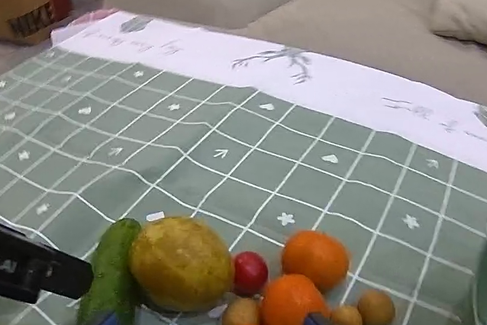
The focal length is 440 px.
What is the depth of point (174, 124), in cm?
46.5
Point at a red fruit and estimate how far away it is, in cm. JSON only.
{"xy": [250, 273], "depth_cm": 30.0}
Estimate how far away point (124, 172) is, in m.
0.398
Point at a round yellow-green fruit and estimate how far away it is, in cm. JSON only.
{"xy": [181, 263], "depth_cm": 26.5}
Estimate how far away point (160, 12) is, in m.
0.753
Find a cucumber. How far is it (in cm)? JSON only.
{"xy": [112, 292], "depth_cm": 27.7}
